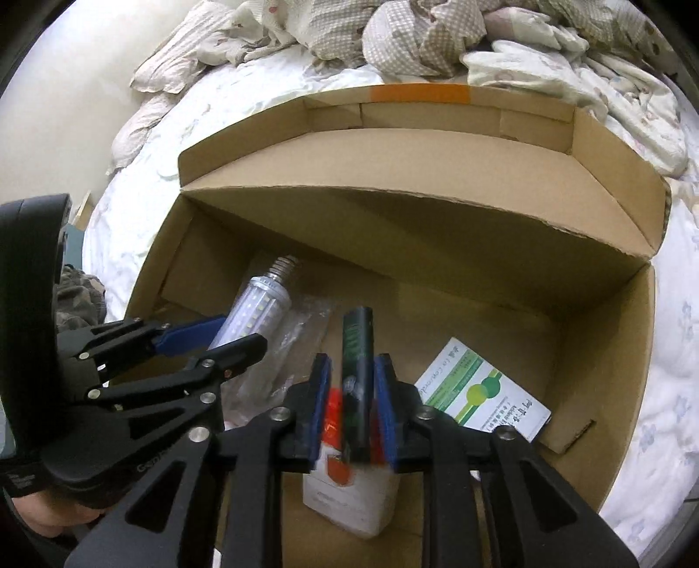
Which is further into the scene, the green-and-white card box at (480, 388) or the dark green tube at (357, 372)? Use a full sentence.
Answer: For the green-and-white card box at (480, 388) versus the dark green tube at (357, 372), the deeper object is the green-and-white card box.
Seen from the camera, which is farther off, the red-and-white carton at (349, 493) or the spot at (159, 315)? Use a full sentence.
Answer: In this photo, of the red-and-white carton at (349, 493) and the spot at (159, 315), the more distant one is the spot at (159, 315).
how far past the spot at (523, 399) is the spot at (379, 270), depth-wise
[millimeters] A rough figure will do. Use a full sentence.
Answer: The spot at (379, 270) is farther from the camera than the spot at (523, 399) by 52 millimetres.
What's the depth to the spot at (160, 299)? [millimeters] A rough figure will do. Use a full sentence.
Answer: The camera is separated from the spot at (160, 299) by 170 millimetres.
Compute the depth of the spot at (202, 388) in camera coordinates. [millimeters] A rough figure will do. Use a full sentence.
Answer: The distance between the lens and the spot at (202, 388) is 101 millimetres.
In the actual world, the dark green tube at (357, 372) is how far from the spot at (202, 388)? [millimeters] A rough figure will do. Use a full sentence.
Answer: From the dark green tube at (357, 372) to the spot at (202, 388) it is 70 millimetres.
